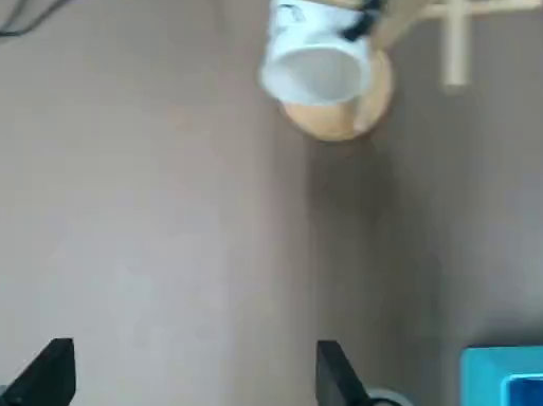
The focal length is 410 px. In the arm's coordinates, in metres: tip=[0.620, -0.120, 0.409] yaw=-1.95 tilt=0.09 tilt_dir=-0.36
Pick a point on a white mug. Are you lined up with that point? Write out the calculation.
White mug: at (318, 42)
Where the gripper would land: (219, 239)
Offset right in the image ~ 0.085 m
Offset up in the image ~ 0.182 m
Image right, in the arm's axes = (cos(yaw), sin(yaw)) = (cos(-1.95), sin(-1.95)) = (-0.370, -0.929)
Image up, in the arm's axes = (-sin(yaw), cos(yaw)) = (0.929, -0.370)
Move = offset right * image right + offset up * image up = 0.085 * (-0.370, -0.929) + 0.182 * (0.929, -0.370) = (0.138, -0.146) m
New position = tip + move = (0.620, -0.120) + (0.138, -0.146) = (0.758, -0.266) m
Length of the move = sqrt(0.138**2 + (-0.146)**2) = 0.201 m
Lined up (within 0.02 m)? 0.201 >= 0.02, so no
